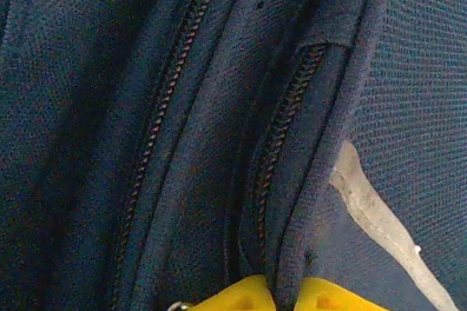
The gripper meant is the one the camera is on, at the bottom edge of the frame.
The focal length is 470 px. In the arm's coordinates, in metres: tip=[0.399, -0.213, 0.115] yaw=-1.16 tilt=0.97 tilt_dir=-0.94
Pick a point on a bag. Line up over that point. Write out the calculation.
Bag: pixel (178, 92)
Spot straight below the gripper: (208, 270)
Gap right in the image: about -0.002 m
Gap up in the image: about 0.041 m
Image right, in the arm's axes = (cos(yaw), sin(yaw)) = (cos(-1.16), sin(-1.16)) = (0.399, -0.917)
Image up, in the arm's axes = (-sin(yaw), cos(yaw)) = (0.917, 0.399)
Move = gap right * image right + gap up * image up = -0.002 * (0.399, -0.917) + 0.041 * (0.917, 0.399) = (0.037, 0.018) m
Goal = tip + move = (0.399, -0.213) + (0.037, 0.018) = (0.436, -0.195) m
Length of the move = sqrt(0.037^2 + 0.018^2) = 0.041 m
Lined up to begin with (within 0.02 m)? 0.041 >= 0.02, so no
